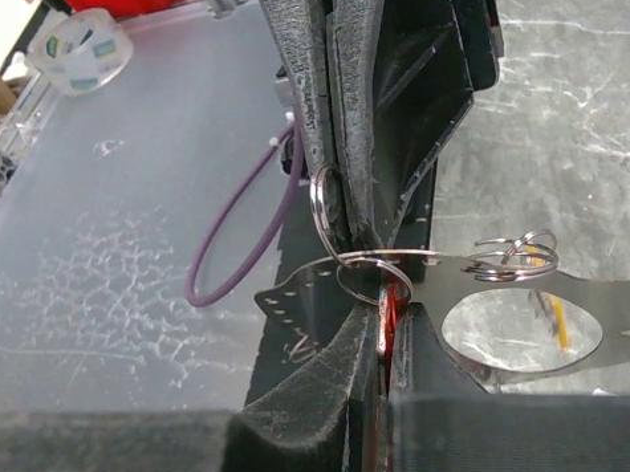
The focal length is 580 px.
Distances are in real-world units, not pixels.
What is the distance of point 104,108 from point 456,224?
486 millimetres

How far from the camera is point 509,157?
0.436m

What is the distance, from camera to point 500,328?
1.181 feet

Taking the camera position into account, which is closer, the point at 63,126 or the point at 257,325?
the point at 257,325

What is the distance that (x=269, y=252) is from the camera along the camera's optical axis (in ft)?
1.574

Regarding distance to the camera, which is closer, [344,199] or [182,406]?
[344,199]

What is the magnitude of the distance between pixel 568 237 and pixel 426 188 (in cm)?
12.0

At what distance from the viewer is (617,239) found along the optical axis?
35.8cm

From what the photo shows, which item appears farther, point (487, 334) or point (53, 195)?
point (53, 195)

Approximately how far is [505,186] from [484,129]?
0.065 m

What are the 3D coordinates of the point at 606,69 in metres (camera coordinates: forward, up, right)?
(0.445, 0.139, 0.242)

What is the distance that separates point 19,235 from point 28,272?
62mm

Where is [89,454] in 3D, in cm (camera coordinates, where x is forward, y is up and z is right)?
(3.4, -1.2, -1.2)

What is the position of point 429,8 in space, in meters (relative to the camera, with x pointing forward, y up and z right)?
(0.162, 0.065, 0.033)

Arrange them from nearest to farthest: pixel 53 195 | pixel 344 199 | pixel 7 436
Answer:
pixel 7 436
pixel 344 199
pixel 53 195

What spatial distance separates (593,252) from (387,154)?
27.8 cm

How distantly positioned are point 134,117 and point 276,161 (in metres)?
0.228

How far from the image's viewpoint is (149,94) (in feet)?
2.308

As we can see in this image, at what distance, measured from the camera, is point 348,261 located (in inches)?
5.19

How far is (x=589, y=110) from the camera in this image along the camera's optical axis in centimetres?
42.8

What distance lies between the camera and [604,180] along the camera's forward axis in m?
0.387

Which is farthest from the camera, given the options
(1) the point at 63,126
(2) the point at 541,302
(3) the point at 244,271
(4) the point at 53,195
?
(1) the point at 63,126

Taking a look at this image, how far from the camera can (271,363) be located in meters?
0.415
